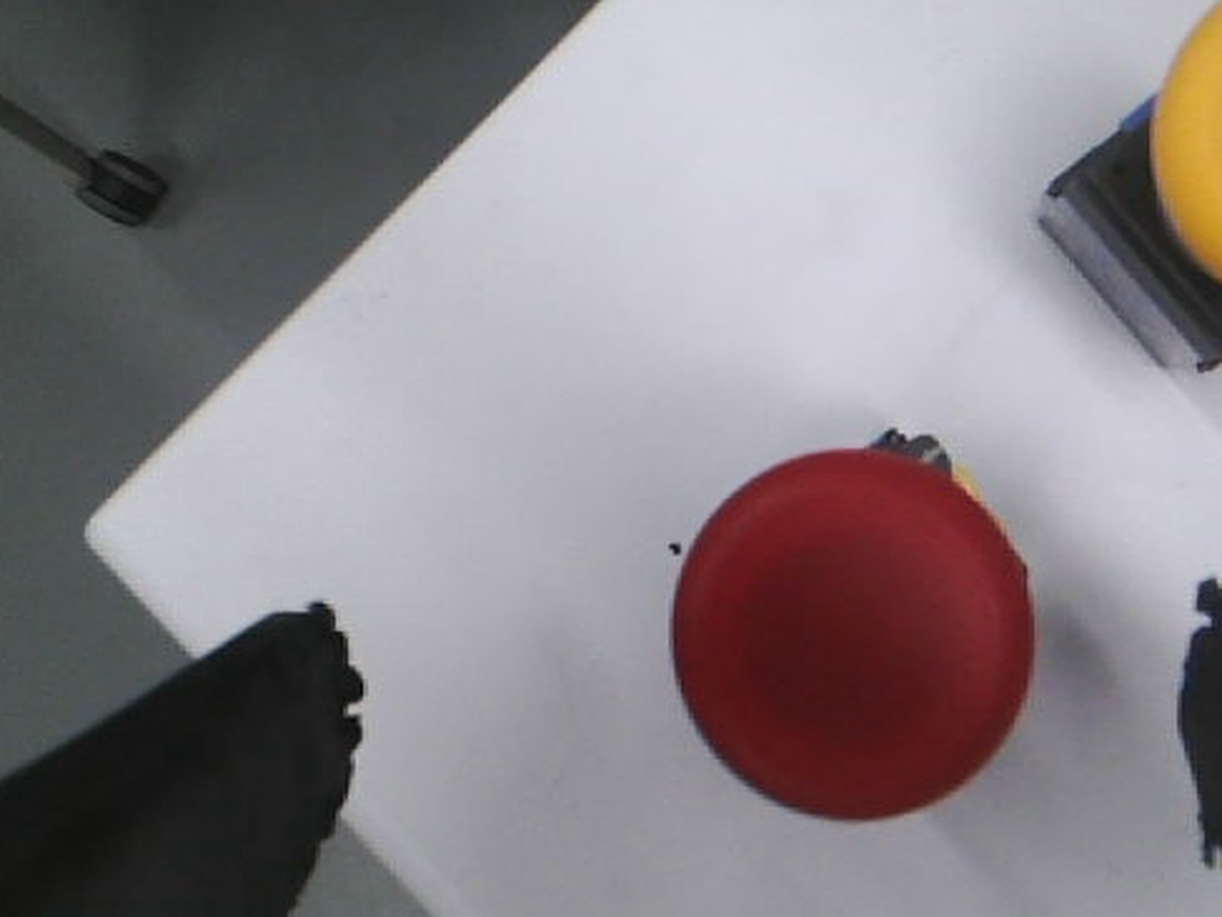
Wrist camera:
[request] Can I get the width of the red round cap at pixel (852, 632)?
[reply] The breadth of the red round cap at pixel (852, 632) is about 1.5 inches.
